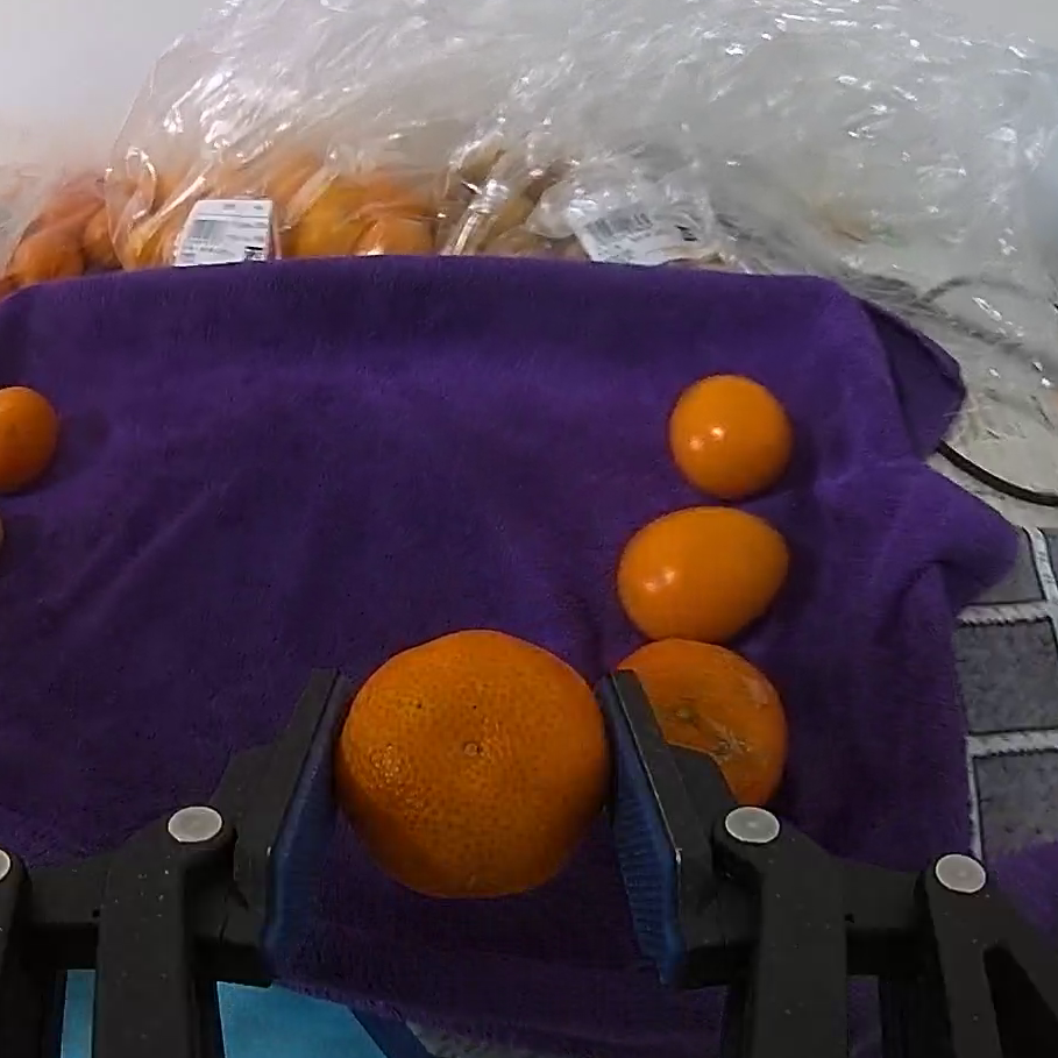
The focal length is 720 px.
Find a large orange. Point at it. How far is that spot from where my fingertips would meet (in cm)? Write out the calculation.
Where the fingertips would meet: pixel (478, 704), depth ~ 12.9 cm
Large orange: pixel (474, 746), depth ~ 9.1 cm
Ahead = object depth - fingertip depth = 9.1 - 12.9 = -3.8 cm
Right of the fingertips ~ -0.1 cm
Down from the fingertips ~ -0.5 cm
Straight-line distance = sqrt(ahead**2 + right**2 + down**2) = sqrt((-3.8)**2 + (-0.1)**2 + (-0.5)**2) = 3.8 cm
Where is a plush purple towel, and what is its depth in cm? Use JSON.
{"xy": [326, 463], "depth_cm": 21.5}
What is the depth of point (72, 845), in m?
0.11
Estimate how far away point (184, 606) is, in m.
0.18
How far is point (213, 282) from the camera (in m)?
0.24
